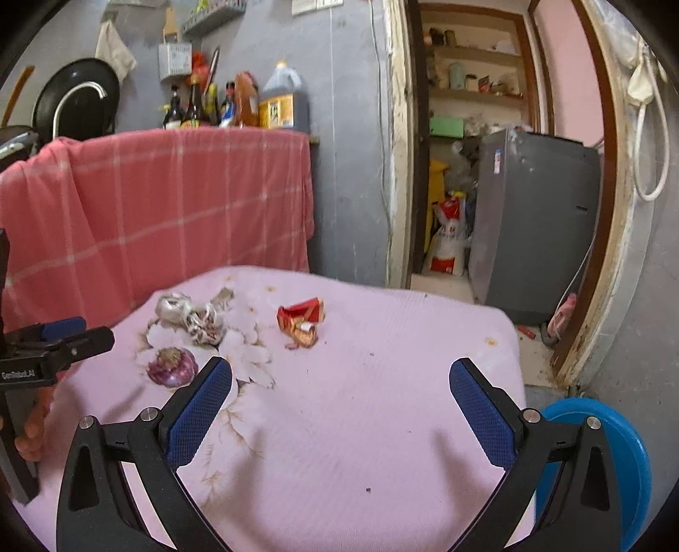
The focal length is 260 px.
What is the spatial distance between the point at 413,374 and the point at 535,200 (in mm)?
986

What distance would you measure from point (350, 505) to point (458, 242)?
1573 mm

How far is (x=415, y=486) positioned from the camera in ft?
0.348

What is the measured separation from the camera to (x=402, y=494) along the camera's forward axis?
0.336ft

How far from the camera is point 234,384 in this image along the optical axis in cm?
17.5

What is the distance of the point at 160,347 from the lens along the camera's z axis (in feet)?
0.717

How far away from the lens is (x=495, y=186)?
89.1 centimetres

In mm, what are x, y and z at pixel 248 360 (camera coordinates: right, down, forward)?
(-75, 66, 207)

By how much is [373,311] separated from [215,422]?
7.75 inches

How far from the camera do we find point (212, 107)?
2.048 ft

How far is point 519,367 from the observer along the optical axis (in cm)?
19.3

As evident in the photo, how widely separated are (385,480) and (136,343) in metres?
0.271

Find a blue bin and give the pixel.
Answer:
(632, 466)

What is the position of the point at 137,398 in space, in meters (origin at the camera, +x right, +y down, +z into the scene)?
(-0.164, 0.095, 0.152)

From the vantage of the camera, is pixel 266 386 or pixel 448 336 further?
pixel 448 336

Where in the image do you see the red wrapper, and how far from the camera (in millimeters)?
[302, 320], 248 millimeters

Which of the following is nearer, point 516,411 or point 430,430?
point 516,411

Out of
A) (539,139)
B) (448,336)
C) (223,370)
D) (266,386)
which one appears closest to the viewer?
(223,370)

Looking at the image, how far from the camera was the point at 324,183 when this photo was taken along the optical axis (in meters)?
0.701
